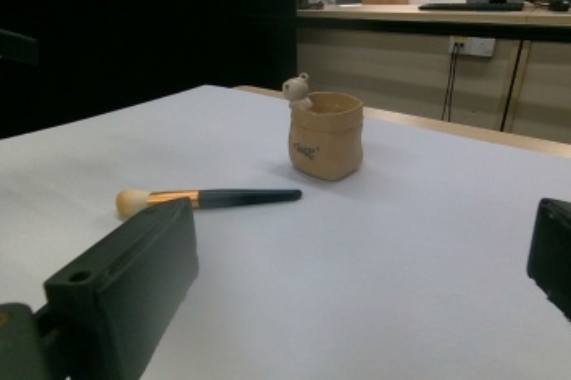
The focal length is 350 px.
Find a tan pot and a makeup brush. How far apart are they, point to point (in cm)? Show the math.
Tan pot: at (325, 137), depth ≈ 35.0 cm
Makeup brush: at (134, 198), depth ≈ 31.9 cm
Difference across the image ≈ 18.4 cm
Depth difference = 35.0 - 31.9 = 3.1 cm
Total distance = √(difference across the image² + depth difference²) = √(18.4² + 3.1²) = 18.7 cm
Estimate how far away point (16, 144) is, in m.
0.488
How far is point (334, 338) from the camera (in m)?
0.211
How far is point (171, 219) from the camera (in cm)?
7.8
